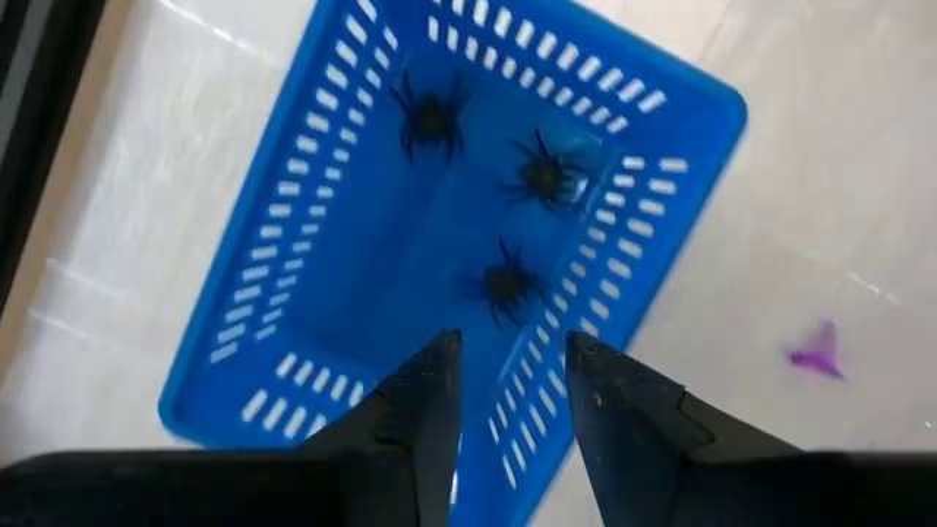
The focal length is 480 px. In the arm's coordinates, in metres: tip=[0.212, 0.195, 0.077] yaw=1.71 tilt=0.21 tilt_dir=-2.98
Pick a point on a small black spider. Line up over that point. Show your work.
Small black spider: at (548, 170)
Where the gripper would land: (500, 290)
Offset right in the image ≈ 0.018 m
Offset up in the image ≈ 0.046 m
Image right, in the arm's axes = (cos(yaw), sin(yaw)) = (cos(1.71), sin(1.71)) = (-0.139, 0.990)
Image up, in the arm's axes = (-sin(yaw), cos(yaw)) = (-0.990, -0.139)
Move = offset right × image right + offset up × image up = 0.018 × (-0.139, 0.990) + 0.046 × (-0.990, -0.139) = (-0.048, 0.011) m
Goal = tip + move = (0.212, 0.195) + (-0.048, 0.011) = (0.164, 0.206) m
Length of the move = √((-0.048)² + 0.011²) = 0.049 m
Lined up to begin with (within 0.02 m)? 0.049 ≥ 0.02, so no
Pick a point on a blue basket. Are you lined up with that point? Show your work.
Blue basket: at (362, 227)
Where the gripper would land: (500, 290)
Offset right in the image ≈ -0.053 m
Offset up in the image ≈ 0.025 m
Image right, in the arm's axes = (cos(yaw), sin(yaw)) = (cos(1.71), sin(1.71)) = (-0.139, 0.990)
Image up, in the arm's axes = (-sin(yaw), cos(yaw)) = (-0.990, -0.139)
Move = offset right × image right + offset up × image up = -0.053 × (-0.139, 0.990) + 0.025 × (-0.990, -0.139) = (-0.017, -0.056) m
Goal = tip + move = (0.212, 0.195) + (-0.017, -0.056) = (0.195, 0.139) m
Length of the move = √((-0.017)² + (-0.056)²) = 0.059 m
Lined up (within 0.02 m)? 0.059 ≥ 0.02, so no
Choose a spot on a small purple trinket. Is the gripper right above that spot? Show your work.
Small purple trinket: at (811, 357)
Where the gripper would land: (500, 290)
Offset right in the image ≈ 0.132 m
Offset up in the image ≈ -0.032 m
Image right, in the arm's axes = (cos(yaw), sin(yaw)) = (cos(1.71), sin(1.71)) = (-0.139, 0.990)
Image up, in the arm's axes = (-sin(yaw), cos(yaw)) = (-0.990, -0.139)
Move = offset right × image right + offset up × image up = 0.132 × (-0.139, 0.990) + (-0.032) × (-0.990, -0.139) = (0.013, 0.135) m
Goal = tip + move = (0.212, 0.195) + (0.013, 0.135) = (0.225, 0.330) m
Length of the move = √(0.013² + 0.135²) = 0.136 m
Lined up (within 0.02 m)? 0.136 ≥ 0.02, so no
